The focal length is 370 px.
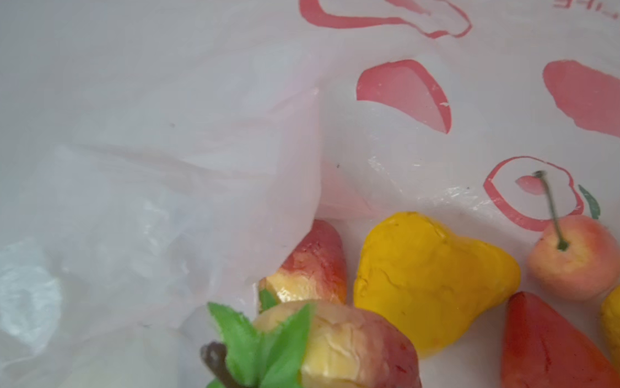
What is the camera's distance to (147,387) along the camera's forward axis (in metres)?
0.212

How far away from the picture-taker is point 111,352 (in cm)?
22.5

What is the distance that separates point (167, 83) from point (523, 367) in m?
0.308

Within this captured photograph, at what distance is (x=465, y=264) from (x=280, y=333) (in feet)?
0.396

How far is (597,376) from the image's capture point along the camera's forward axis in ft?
0.504

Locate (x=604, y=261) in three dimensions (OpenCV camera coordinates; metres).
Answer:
(0.144, 0.031, 0.187)

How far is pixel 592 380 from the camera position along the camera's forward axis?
0.152m

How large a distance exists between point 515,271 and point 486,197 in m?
0.052

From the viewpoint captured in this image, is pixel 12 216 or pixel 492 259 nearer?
pixel 492 259

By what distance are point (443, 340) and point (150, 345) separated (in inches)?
6.68

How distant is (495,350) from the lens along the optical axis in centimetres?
19.2

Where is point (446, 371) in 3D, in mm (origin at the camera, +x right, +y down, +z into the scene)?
(69, 85, 191)

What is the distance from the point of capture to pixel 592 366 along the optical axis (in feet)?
0.512

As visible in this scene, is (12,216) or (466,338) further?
(12,216)

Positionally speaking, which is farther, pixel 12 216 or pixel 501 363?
pixel 12 216

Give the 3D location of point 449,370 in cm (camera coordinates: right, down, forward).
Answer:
(7.1, 8.5, 19.1)

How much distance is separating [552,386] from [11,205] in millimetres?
383

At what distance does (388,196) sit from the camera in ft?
0.775

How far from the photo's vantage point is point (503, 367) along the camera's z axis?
173mm

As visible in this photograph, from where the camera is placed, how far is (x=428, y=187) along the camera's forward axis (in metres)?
0.234
